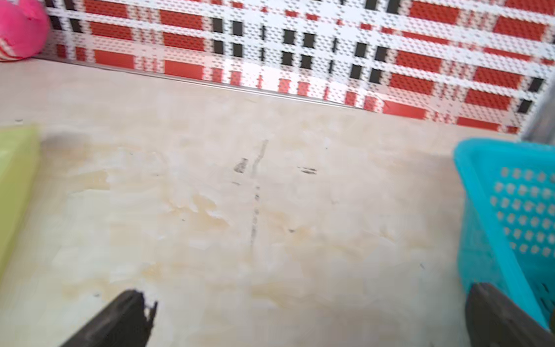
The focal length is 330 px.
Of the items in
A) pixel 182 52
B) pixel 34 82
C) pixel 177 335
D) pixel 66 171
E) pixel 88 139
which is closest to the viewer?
pixel 177 335

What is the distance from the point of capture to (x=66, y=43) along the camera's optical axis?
55.2 centimetres

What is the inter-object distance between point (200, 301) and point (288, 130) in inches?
8.85

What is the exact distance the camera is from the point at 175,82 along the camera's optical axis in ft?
1.620

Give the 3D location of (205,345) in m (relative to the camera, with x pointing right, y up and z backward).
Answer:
(-0.048, -0.109, -0.253)

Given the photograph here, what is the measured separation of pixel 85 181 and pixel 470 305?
0.351m

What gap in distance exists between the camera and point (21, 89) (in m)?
0.449

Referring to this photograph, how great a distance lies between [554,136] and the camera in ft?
1.480

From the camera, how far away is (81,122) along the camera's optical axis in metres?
0.413

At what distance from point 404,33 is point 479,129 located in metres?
0.174

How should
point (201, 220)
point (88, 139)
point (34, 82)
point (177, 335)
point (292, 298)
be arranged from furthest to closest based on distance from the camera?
point (34, 82) > point (88, 139) > point (201, 220) > point (292, 298) > point (177, 335)

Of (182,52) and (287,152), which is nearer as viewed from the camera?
(287,152)

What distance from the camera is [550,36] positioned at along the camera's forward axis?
1.314ft

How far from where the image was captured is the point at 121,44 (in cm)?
53.8

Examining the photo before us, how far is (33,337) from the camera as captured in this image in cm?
25.1

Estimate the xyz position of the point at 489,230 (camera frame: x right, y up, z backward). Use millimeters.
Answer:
(130, -32, -199)

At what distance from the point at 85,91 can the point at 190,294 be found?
0.324 m

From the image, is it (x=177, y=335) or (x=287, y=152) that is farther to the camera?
(x=287, y=152)

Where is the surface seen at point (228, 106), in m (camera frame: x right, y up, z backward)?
(-0.066, 0.089, -0.459)

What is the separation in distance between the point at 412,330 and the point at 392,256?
0.061 meters

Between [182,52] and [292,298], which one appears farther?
[182,52]

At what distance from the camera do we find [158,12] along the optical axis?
49.4 cm

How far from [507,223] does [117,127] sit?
0.424m
